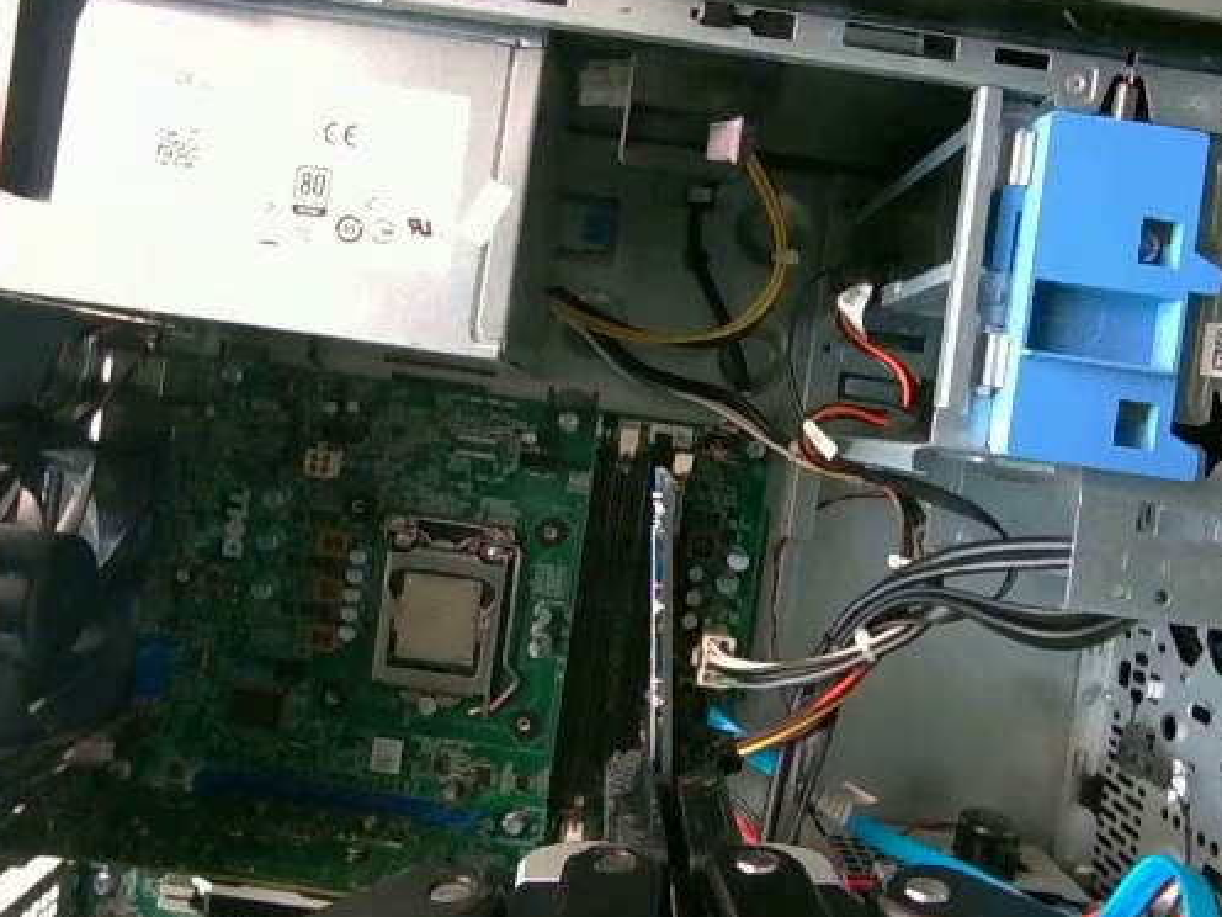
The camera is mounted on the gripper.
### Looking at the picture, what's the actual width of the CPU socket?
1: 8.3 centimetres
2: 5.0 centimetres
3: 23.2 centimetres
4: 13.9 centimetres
2

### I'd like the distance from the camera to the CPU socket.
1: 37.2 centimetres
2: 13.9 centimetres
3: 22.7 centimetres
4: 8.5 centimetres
1

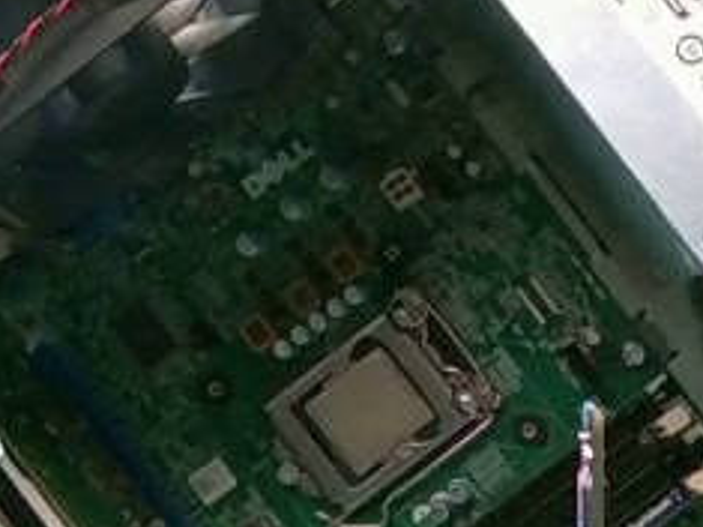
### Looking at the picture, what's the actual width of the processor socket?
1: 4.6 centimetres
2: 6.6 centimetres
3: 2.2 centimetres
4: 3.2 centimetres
2

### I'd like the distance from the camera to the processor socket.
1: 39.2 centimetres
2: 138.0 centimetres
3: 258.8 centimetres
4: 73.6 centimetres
1

